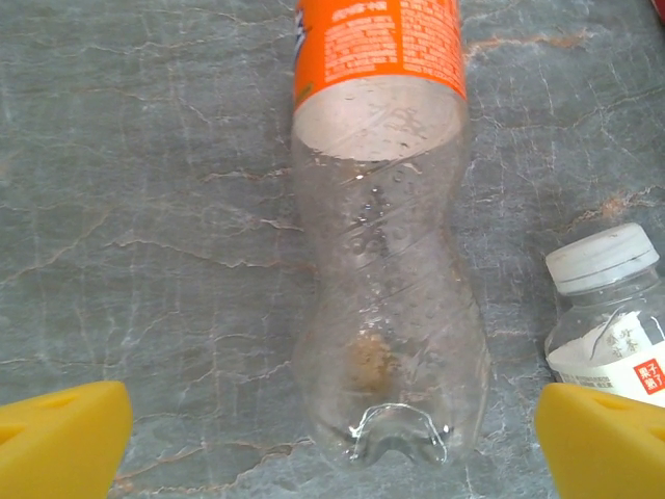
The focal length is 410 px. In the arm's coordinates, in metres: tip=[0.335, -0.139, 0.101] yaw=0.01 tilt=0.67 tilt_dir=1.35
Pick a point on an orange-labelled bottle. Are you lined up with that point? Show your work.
Orange-labelled bottle: pixel (384, 312)
Going straight down, the gripper lands at: (312, 382)
Gap right in the picture ≈ 0.022 m
Gap up in the picture ≈ 0.022 m
Picture right, in the arm's axes = (cos(yaw), sin(yaw)) = (cos(0.01), sin(0.01)) = (1.000, 0.010)
Picture up, in the arm's axes = (-sin(yaw), cos(yaw)) = (-0.010, 1.000)
Move = gap right × picture right + gap up × picture up = 0.022 × (1.000, 0.010) + 0.022 × (-0.010, 1.000) = (0.022, 0.022) m
Goal = tip + move = (0.335, -0.139) + (0.022, 0.022) = (0.357, -0.117) m
Distance to move = √(0.022² + 0.022²) = 0.031 m
Lined up (within 0.02 m)? 0.031 ≥ 0.02, so no
